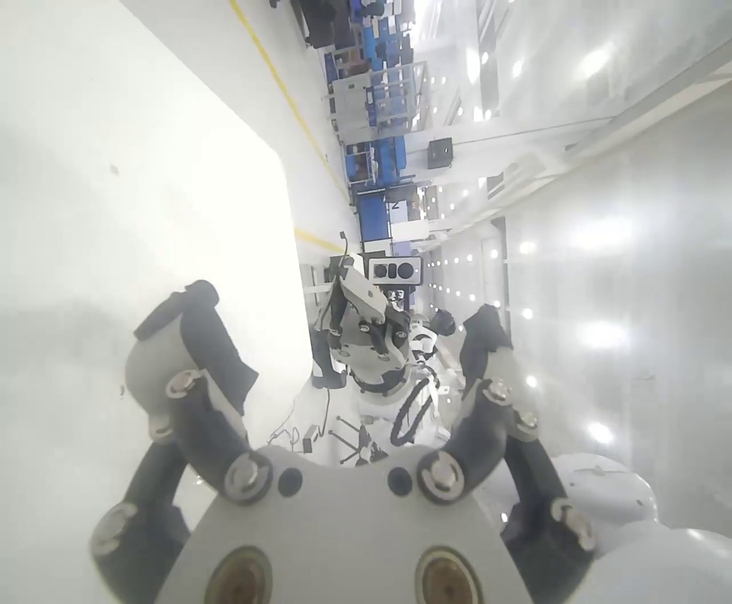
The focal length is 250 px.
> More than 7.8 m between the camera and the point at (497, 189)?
No
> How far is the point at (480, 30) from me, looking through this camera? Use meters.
Roughly 4.62 m.
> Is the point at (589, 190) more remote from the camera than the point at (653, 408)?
Yes
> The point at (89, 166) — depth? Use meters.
Depth: 0.23 m.
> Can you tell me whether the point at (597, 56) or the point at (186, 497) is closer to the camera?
The point at (186, 497) is closest.
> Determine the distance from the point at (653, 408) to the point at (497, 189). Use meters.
~4.31 m
